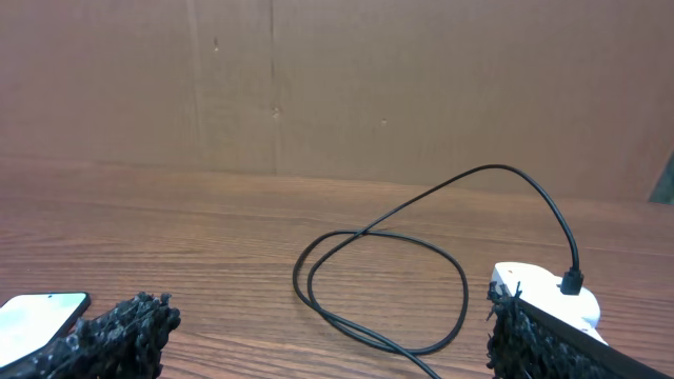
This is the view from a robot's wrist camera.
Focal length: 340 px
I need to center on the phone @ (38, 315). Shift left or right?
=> left
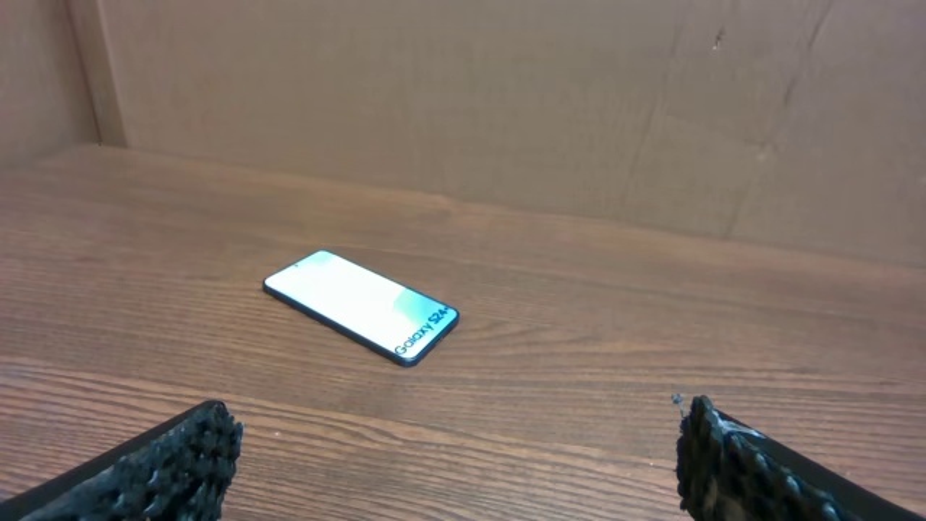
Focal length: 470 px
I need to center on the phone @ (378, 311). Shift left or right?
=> left
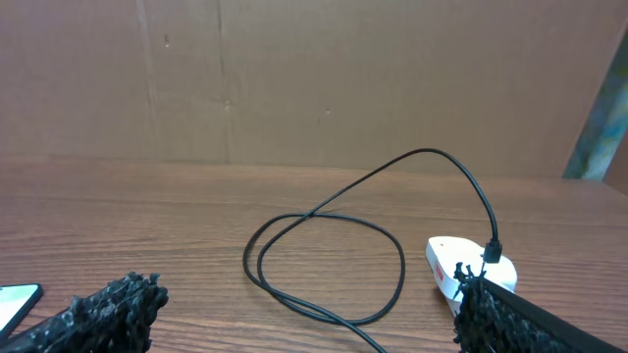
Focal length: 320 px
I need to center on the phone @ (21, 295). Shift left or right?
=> left
